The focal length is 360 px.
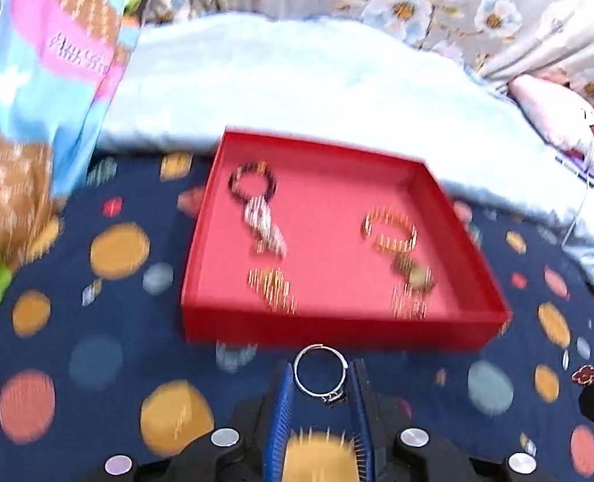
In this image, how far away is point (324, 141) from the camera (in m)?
0.388

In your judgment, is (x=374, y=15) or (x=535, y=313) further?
(x=374, y=15)

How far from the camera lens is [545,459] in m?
0.192

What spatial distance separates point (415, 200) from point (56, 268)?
0.388 metres

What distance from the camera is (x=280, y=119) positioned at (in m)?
0.443

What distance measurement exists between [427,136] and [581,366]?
404 millimetres

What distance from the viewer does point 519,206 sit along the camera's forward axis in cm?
45.9

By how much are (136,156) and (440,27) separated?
104.4 centimetres

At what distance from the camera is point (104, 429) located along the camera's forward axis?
169 mm

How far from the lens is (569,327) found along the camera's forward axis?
0.316m

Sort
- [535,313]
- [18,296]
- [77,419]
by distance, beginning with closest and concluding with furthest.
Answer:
[77,419]
[18,296]
[535,313]

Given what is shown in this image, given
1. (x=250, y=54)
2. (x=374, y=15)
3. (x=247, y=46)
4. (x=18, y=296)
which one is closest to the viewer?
(x=18, y=296)

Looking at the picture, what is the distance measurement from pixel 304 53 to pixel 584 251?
73.3 cm

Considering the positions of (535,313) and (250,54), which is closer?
(535,313)

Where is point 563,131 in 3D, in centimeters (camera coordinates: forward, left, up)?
(80.0, -77.2, 35.1)

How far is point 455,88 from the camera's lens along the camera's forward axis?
911 millimetres

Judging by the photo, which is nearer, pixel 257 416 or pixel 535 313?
pixel 257 416

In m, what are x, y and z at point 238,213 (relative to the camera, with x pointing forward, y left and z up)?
(0.339, 0.056, 0.027)

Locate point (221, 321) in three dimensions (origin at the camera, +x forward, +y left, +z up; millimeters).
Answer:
(210, 47, -49)

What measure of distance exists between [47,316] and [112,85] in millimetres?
349

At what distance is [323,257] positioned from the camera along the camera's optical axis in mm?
316

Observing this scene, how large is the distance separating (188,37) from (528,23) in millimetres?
1050

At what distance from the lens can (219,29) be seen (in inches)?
31.45
